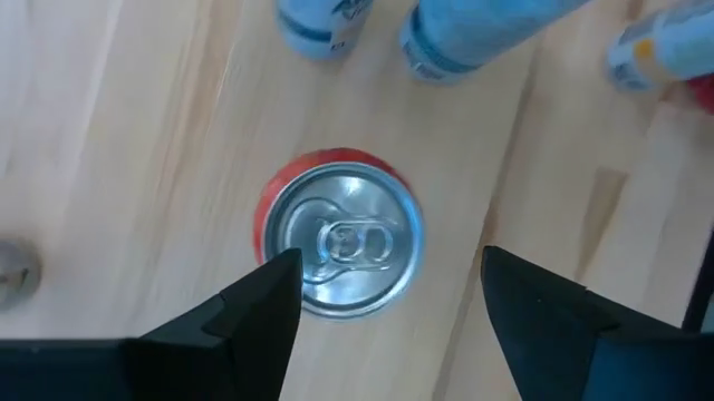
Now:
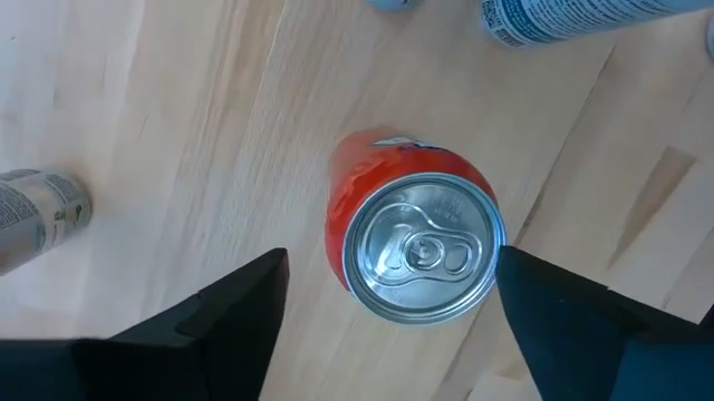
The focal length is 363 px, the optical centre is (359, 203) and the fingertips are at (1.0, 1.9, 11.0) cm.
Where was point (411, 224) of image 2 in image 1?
[327, 216]
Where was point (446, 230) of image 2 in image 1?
[362, 217]
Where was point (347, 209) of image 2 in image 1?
[264, 210]
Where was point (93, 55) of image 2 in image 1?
[51, 121]
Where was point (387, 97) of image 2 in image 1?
[326, 136]
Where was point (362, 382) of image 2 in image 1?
out of view
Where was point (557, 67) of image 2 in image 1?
[479, 97]
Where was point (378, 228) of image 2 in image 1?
[295, 223]
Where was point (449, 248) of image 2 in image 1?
[367, 235]
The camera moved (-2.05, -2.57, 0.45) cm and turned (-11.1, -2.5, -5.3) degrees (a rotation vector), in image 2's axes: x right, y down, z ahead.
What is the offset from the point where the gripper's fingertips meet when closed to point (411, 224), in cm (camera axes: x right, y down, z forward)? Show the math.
Same point in image 1: (327, 216)
Lens distortion: small
Corrected for the turn = (327, 216) rotated by (11.1, 2.5, 5.3) degrees = (345, 143)
Parallax in y = 143 − 224 = -81 px
Pixels from centre = 143 − 203 = -60 px
Depth = (focal length × move down − pixels from centre × move ahead) / parallax = (363 × (-2.57) − (-60) × 0.45) / (-81) = (-932.91 − (-27)) / (-81) = -905.91 / (-81) = 11.2 cm
Right of the camera = (x − centre x) × depth / focal length = (411 − 359) × 11.2 / 363 = 1.6 cm
Down from the camera = (y − centre y) × depth / focal length = (224 − 203) × 11.2 / 363 = 0.6 cm
From the fingertips = (right, down, depth) − fingertips = (1.6, 0.6, 11.2) − (1.0, 1.9, 11.0) = (0.6, -1.3, 0.2) cm
Between the fingers? maybe
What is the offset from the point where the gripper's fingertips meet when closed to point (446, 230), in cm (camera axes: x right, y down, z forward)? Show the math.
Same point in image 1: (362, 217)
Lens distortion: small
Corrected for the turn = (362, 217) rotated by (11.1, 2.5, 5.3) degrees = (380, 147)
Parallax in y = 147 − 230 = -83 px
Pixels from centre = 147 − 203 = -56 px
Depth = (focal length × move down − pixels from centre × move ahead) / parallax = (363 × (-2.57) − (-56) × 0.45) / (-83) = (-932.91 − (-25.2)) / (-83) = -907.71 / (-83) = 10.9 cm
Right of the camera = (x − centre x) × depth / focal length = (446 − 359) × 10.9 / 363 = 2.6 cm
Down from the camera = (y − centre y) × depth / focal length = (230 − 203) × 10.9 / 363 = 0.8 cm
From the fingertips = (right, down, depth) − fingertips = (2.6, 0.8, 10.9) − (1.0, 1.9, 11.0) = (1.6, -1.1, -0.1) cm
Between the fingers? maybe
